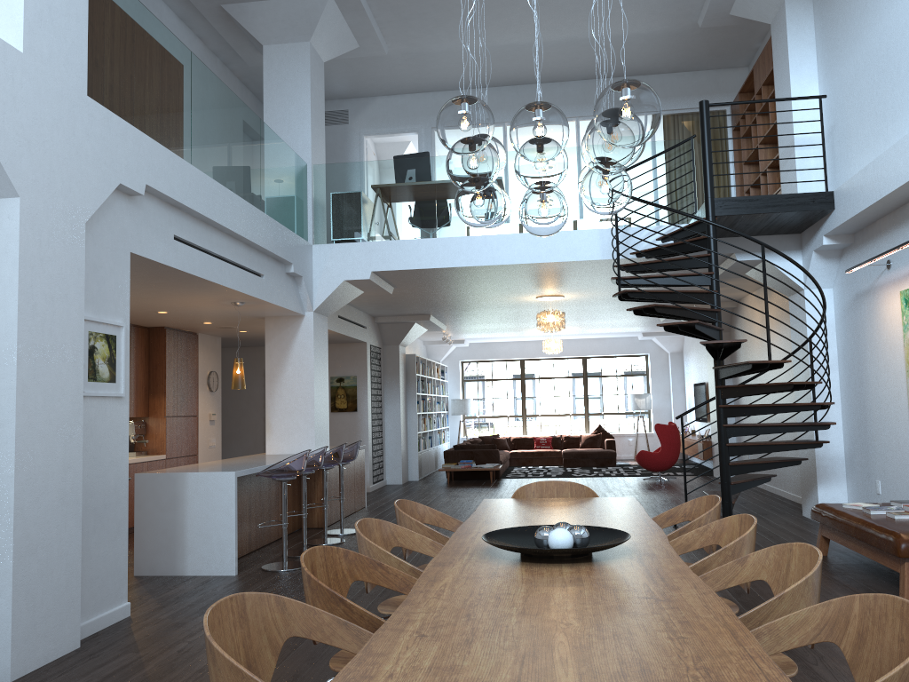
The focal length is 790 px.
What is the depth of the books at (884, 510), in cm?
602.6
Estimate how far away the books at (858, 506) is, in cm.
634.8
